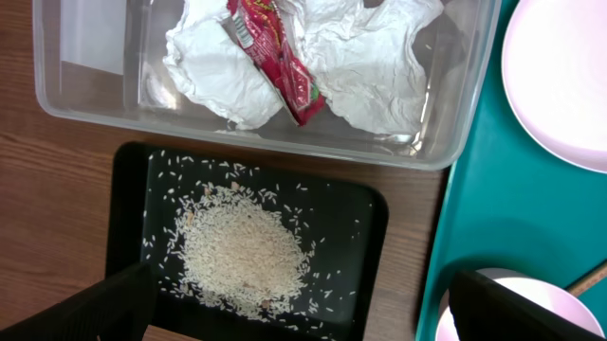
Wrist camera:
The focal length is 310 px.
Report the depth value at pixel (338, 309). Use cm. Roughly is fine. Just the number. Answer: 32
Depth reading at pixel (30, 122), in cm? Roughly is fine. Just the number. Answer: 37
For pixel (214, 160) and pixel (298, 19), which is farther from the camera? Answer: pixel (214, 160)
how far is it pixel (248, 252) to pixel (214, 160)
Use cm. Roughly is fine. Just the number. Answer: 10
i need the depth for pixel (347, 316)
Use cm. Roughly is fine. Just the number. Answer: 31
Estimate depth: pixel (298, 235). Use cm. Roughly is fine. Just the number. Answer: 31
